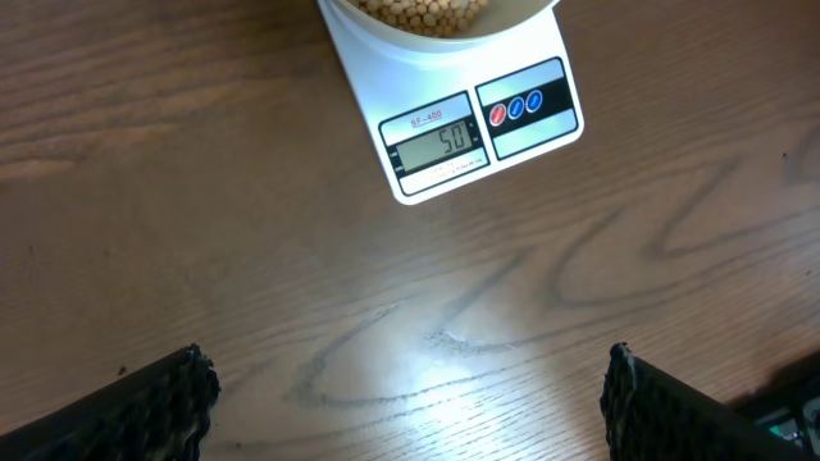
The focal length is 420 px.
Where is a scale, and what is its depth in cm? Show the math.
Position in the image: (481, 128)
Edge pixels: (358, 105), (558, 28)
Span in pixels = sqrt((558 - 358)^2 + (105 - 28)^2) = 214 px
Actual span ≈ 15.1 cm
Depth = focal length * actual span / span in pixels = 420 * 15.1 / 214 = 29.6 cm
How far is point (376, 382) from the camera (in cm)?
31.9
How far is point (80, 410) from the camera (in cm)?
6.4
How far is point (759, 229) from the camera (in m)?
0.346
